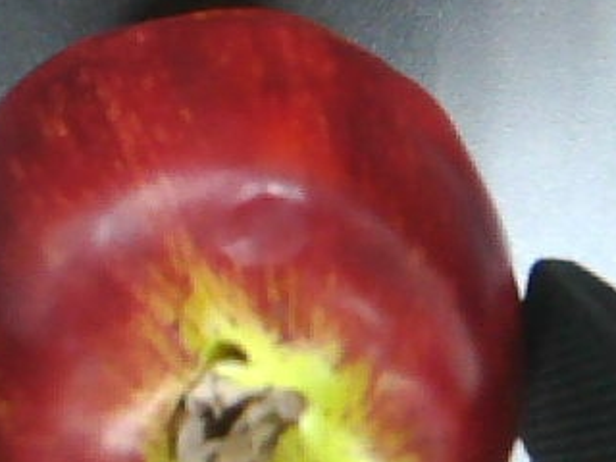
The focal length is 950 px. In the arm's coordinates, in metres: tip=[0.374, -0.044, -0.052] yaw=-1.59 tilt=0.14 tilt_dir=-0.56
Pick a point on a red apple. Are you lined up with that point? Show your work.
Red apple: at (224, 330)
Going straight down, the gripper lands at: (232, 335)
Gap right in the picture ≈ -0.002 m
Gap up in the picture ≈ 0.011 m
Picture right, in the arm's axes = (cos(yaw), sin(yaw)) = (cos(-1.59), sin(-1.59)) = (-0.019, -1.000)
Picture up, in the arm's axes = (-sin(yaw), cos(yaw)) = (1.000, -0.019)
Move = gap right * picture right + gap up * picture up = -0.002 * (-0.019, -1.000) + 0.011 * (1.000, -0.019) = (0.011, 0.002) m
Goal = tip + move = (0.374, -0.044) + (0.011, 0.002) = (0.385, -0.042) m
Length of the move = sqrt(0.011^2 + 0.002^2) = 0.011 m
Lined up (within 0.02 m)? 0.011 < 0.02, so yes
